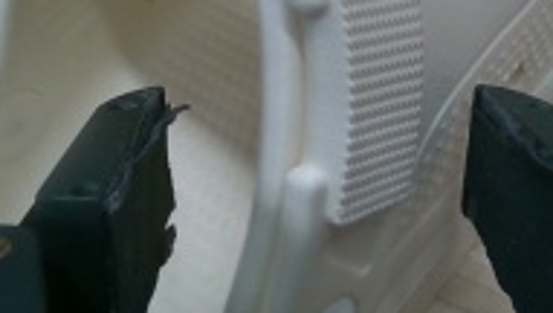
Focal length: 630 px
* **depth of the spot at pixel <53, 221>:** 70 millimetres
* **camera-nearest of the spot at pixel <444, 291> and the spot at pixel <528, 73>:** the spot at pixel <528, 73>
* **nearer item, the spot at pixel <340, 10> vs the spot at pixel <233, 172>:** the spot at pixel <340, 10>
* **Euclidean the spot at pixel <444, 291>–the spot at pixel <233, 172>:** 62 millimetres
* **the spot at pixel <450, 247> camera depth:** 126 millimetres
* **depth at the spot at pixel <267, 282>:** 93 millimetres
